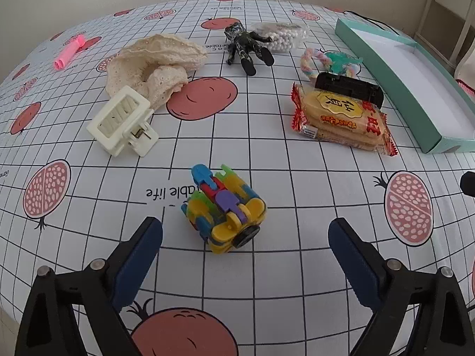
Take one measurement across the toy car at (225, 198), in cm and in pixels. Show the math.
Actual size: about 3.5 cm
Endpoints: (195, 229), (243, 181)
Size in pixels = sqrt((243 - 195)^2 + (229 - 181)^2) = 68 px
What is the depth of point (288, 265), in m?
0.12
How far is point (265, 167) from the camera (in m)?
0.16
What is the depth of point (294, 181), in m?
0.15
